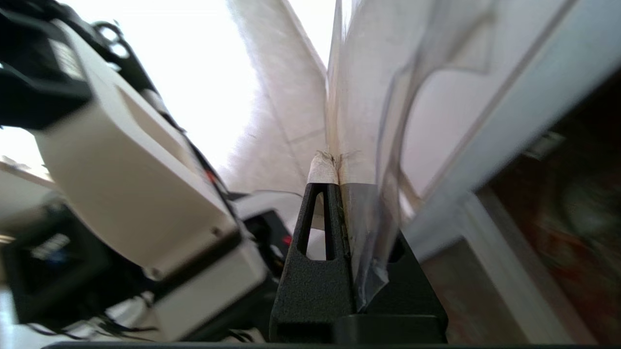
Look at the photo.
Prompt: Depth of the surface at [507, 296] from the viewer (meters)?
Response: Around 0.327 meters.

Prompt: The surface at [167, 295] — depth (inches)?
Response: 15.1 inches.

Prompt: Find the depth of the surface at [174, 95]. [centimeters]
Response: Estimated at 166.8 centimeters.

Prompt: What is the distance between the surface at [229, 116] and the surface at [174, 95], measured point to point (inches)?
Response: Around 13.7 inches.

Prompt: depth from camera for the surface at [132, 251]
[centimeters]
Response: I'd say 33.2 centimeters.

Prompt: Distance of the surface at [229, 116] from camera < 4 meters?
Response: Yes

